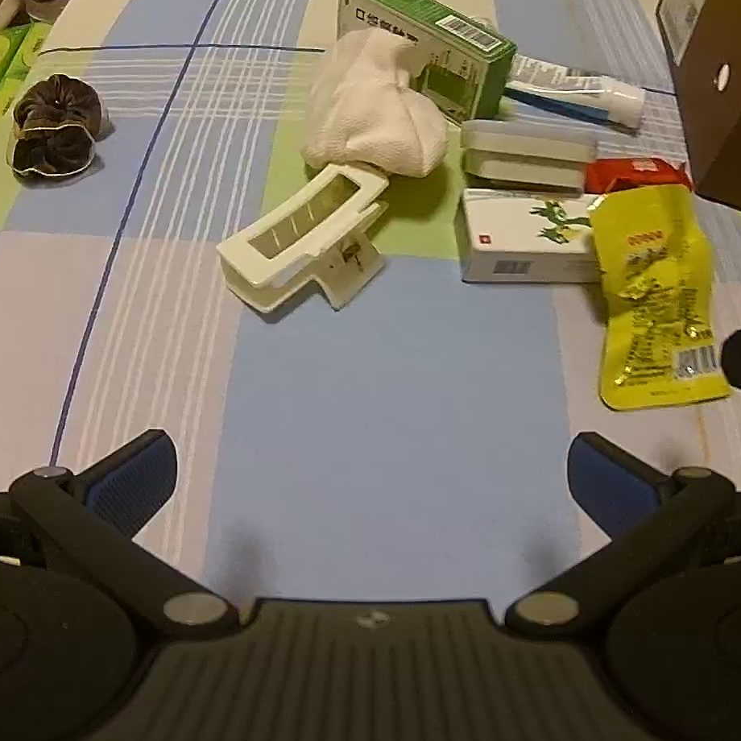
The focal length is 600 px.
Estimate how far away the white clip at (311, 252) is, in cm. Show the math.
Physical span: about 7.5 cm
Endpoints: (244, 301), (381, 202)
Apparent span = sqrt((381 - 244)^2 + (301 - 202)^2) = 169 px
Depth = focal length * physical span / apparent span = 600 * 7.5 / 169 = 26.6 cm
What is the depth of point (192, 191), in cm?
31.3
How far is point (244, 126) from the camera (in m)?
0.344
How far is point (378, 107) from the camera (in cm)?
28.1
